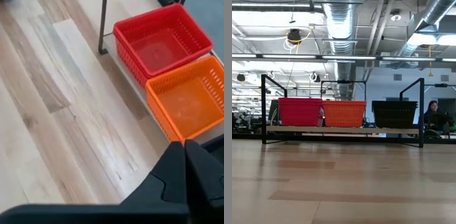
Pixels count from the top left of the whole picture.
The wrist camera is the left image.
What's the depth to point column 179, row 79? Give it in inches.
18.0 inches
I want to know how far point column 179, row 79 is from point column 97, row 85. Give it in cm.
16.2 centimetres
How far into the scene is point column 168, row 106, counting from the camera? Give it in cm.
46.2 centimetres
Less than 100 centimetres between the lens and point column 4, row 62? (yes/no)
Yes
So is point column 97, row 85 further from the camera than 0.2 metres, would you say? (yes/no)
Yes
